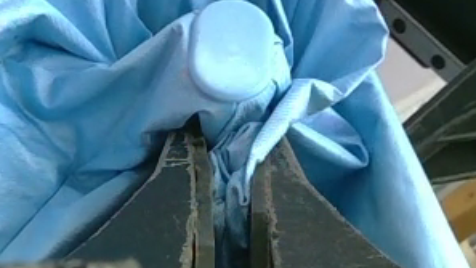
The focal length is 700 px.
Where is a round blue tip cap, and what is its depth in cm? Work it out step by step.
Position in the image: (234, 40)
Opposite edges: (189, 50), (271, 50)
Span in the image = 271 - 189 = 82 px
Actual span ≈ 1.5 cm
Depth = focal length · actual span / span in the image = 700 · 1.5 / 82 = 12.8 cm
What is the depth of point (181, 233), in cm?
8.5
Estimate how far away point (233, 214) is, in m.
0.10
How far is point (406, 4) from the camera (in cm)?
25.5
